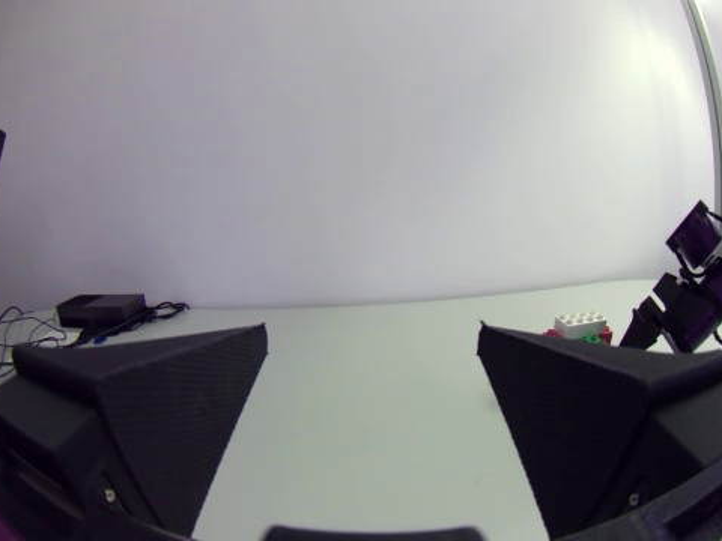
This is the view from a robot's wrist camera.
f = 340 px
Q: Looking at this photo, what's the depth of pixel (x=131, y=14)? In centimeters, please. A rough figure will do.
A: 61 cm or so.
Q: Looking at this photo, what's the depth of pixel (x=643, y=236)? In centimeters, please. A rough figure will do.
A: 81 cm or so.
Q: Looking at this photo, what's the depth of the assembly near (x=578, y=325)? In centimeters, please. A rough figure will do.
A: 33 cm or so.
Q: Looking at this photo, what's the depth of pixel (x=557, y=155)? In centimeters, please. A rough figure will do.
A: 75 cm or so.
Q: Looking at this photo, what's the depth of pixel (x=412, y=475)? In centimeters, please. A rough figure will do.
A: 28 cm or so.
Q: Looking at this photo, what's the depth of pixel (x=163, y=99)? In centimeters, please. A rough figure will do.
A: 69 cm or so.
